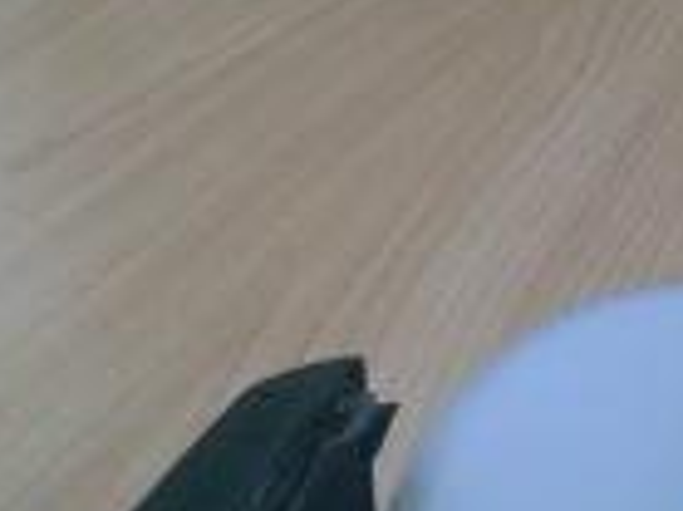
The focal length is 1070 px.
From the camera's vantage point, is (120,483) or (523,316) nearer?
(120,483)

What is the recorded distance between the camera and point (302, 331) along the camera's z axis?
0.28 metres

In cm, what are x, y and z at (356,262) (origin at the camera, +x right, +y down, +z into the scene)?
(0.5, 0.2, 30.1)

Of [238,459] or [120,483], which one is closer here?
[238,459]

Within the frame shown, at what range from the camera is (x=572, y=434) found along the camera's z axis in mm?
90

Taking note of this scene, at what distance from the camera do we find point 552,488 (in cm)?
8.6

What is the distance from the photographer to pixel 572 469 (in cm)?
8.8

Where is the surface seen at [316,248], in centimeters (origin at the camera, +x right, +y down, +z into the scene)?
(-0.5, -0.2, 30.6)

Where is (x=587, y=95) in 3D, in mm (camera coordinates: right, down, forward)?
(83, -55, 360)

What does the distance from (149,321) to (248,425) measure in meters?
0.20

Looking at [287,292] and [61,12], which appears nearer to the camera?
[287,292]

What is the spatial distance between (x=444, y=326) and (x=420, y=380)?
2.0cm

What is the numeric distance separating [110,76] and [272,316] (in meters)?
0.12

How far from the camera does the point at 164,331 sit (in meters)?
0.28

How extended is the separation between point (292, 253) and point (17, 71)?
118 millimetres

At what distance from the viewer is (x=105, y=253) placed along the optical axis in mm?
306

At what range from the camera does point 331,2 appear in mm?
400

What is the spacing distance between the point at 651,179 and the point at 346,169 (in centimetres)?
9.3

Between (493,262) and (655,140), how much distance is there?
83 millimetres

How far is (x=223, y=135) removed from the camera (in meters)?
0.34

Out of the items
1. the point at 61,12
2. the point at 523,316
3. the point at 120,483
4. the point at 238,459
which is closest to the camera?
the point at 238,459

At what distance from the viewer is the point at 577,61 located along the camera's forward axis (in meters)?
0.38

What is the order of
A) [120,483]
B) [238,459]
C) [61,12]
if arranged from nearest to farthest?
[238,459], [120,483], [61,12]
